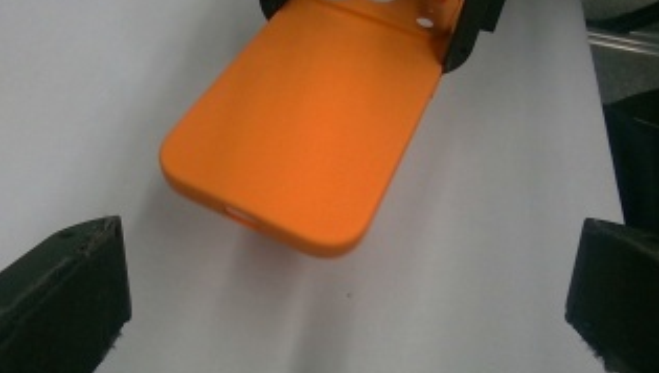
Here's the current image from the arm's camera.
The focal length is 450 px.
please estimate depth for pixel x=162, y=158
Round it. Tell me briefly.

Somewhere near 15 centimetres.

How far is pixel x=162, y=158 away from pixel x=53, y=198? Round it. Tell me briefly.

Around 10 centimetres, point to point.

Measure how far pixel x=488, y=11 and pixel x=450, y=3 are from each other. Round it. Tell me briefly.

Best guess: 4 centimetres.

Checking: how far is pixel x=258, y=168 from my camera right now? Round it. Tell me briefly.

About 15 centimetres from the camera.

